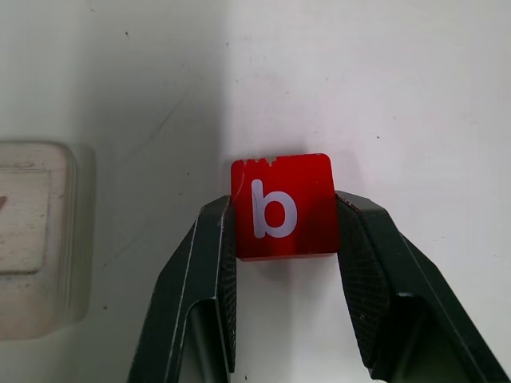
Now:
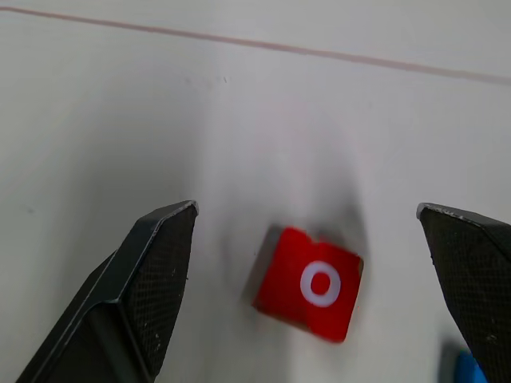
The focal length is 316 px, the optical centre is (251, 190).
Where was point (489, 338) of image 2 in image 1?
on the gripper
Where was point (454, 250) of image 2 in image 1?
on the gripper
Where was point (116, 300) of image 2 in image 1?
on the gripper
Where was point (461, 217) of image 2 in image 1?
on the gripper
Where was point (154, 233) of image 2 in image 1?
on the gripper
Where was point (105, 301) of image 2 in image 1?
on the gripper
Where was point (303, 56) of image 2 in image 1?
out of view
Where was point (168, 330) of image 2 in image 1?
on the gripper
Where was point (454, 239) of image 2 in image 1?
on the gripper
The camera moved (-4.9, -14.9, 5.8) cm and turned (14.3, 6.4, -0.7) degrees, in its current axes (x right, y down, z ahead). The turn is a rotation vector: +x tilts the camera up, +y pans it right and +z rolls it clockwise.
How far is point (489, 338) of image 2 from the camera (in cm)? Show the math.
Match in image 1: it moves with the camera, so can't triangulate
Estimated depth: about 6.8 cm
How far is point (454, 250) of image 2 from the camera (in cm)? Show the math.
Match in image 1: it moves with the camera, so can't triangulate
Estimated depth: about 7.7 cm
